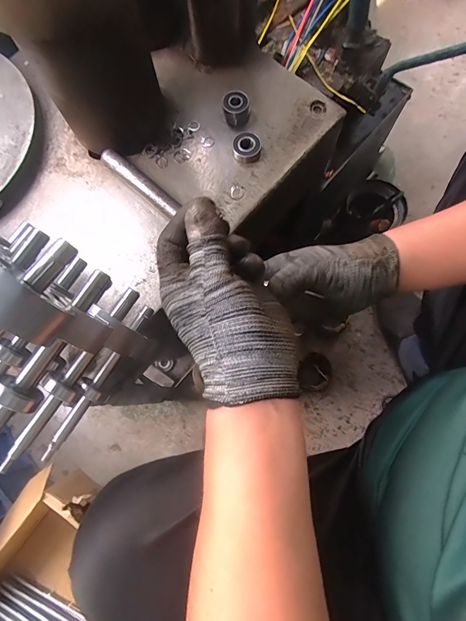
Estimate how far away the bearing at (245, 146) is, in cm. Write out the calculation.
Opposite edges: (246, 131), (246, 164)
Physical size ≈ 3.7 cm
Size in the image = 164 − 131 = 33 px
Focal length ≈ 350 px
Depth = focal length × physical size ÷ size in the image = 350 × 3.7 ÷ 33 = 39.2 cm
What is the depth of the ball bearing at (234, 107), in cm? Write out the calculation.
Opposite edges: (235, 90), (235, 128)
Physical size ≈ 4.5 cm
Size in the image = 128 − 90 = 38 px
Depth = focal length × physical size ÷ size in the image = 350 × 4.5 ÷ 38 = 41.4 cm
